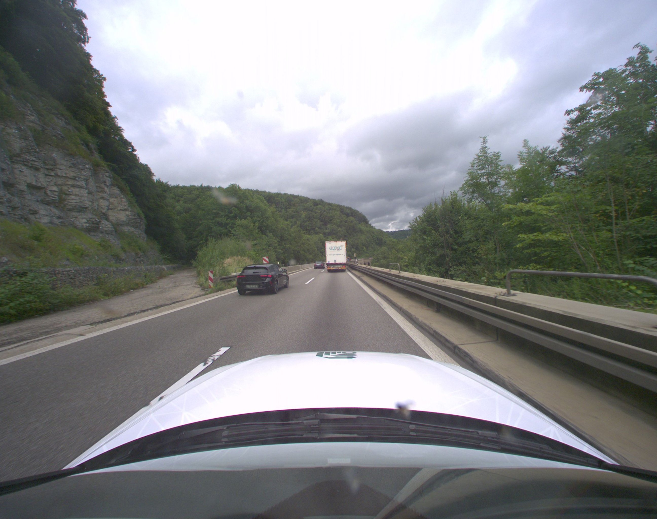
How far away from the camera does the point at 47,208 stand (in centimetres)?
2421

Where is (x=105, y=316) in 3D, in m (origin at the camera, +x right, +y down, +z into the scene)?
(-7.41, 1.87, 8.00)

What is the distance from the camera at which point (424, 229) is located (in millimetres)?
18208

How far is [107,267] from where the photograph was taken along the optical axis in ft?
55.3

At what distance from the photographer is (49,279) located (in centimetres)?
931

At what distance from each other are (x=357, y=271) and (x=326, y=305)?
70.8ft

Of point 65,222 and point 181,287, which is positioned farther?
point 65,222

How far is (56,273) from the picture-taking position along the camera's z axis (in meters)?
10.5

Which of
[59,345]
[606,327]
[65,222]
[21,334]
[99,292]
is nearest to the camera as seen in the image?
[606,327]

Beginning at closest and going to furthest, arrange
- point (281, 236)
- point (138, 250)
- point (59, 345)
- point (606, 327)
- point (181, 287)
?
point (606, 327) < point (59, 345) < point (181, 287) < point (138, 250) < point (281, 236)

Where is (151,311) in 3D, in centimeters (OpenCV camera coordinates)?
(-643, 189, 872)

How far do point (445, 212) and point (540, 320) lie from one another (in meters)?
15.2

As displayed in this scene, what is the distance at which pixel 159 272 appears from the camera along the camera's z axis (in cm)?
3384

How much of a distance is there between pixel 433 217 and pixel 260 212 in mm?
45955

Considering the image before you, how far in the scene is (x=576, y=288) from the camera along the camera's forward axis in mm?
7570

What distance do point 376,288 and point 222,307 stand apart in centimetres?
696

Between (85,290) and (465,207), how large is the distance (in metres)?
21.6

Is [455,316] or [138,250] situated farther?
[138,250]

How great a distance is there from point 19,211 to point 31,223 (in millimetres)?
1383

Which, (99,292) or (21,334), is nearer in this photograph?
(21,334)

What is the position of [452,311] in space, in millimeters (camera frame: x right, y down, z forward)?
(2630, 1172, 5437)

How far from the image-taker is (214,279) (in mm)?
14225

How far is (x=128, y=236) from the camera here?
151 feet
